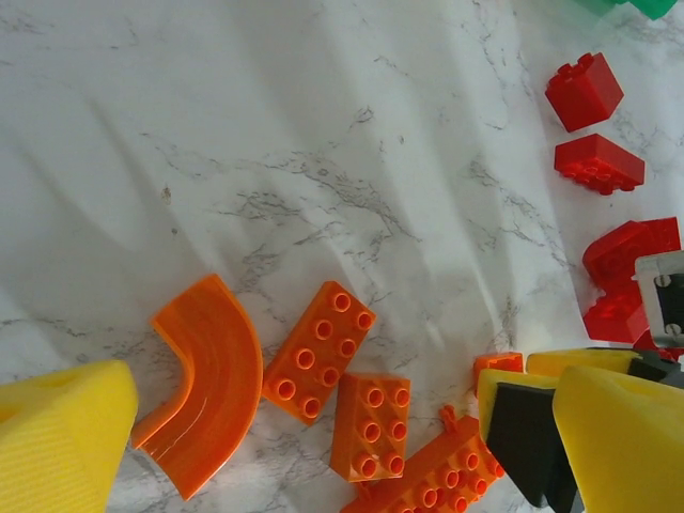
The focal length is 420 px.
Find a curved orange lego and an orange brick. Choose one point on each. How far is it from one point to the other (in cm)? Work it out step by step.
Curved orange lego: pixel (190, 435), depth ~ 17.0 cm
Orange brick: pixel (302, 374), depth ~ 19.6 cm
Gap in the image plane ~ 4.7 cm
Depth gap = 19.6 - 17.0 = 2.6 cm
Distance = sqrt(gap in the image plane**2 + depth gap**2) = sqrt(4.7**2 + 2.6**2) = 5.4 cm
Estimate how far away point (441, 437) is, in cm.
23.9
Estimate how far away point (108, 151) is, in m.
0.173
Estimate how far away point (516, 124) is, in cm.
29.6
